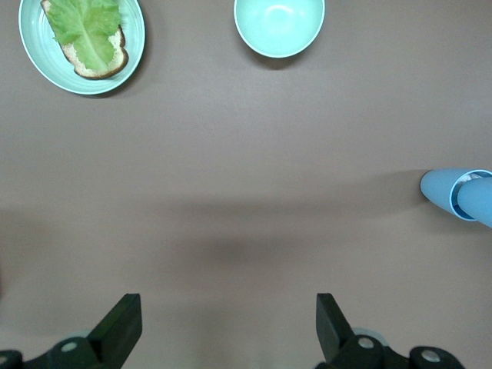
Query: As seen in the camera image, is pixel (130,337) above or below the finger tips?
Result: below
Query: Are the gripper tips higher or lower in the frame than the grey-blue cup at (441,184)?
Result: lower
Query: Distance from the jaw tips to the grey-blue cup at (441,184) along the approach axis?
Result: 308 mm
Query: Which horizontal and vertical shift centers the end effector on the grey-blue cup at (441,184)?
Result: right: 315 mm, up: 40 mm
